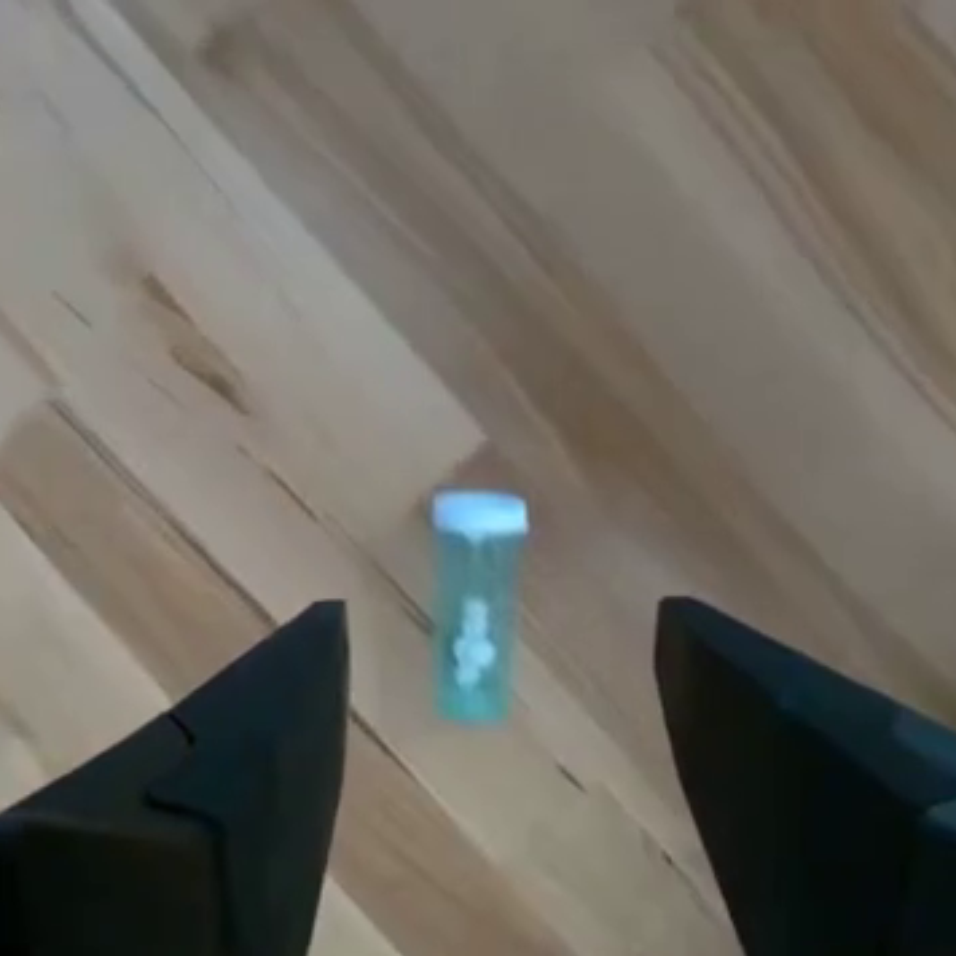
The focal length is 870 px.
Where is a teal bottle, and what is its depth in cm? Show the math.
Pixel: (473, 605)
Opposite edges: (479, 490), (479, 721)
Span in the image = 721 − 490 = 231 px
Physical span ≈ 7.4 cm
Depth = focal length × physical span / span in the image = 870 × 7.4 / 231 = 27.9 cm
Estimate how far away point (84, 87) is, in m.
0.263
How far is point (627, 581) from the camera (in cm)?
26.8
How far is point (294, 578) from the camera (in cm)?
27.7
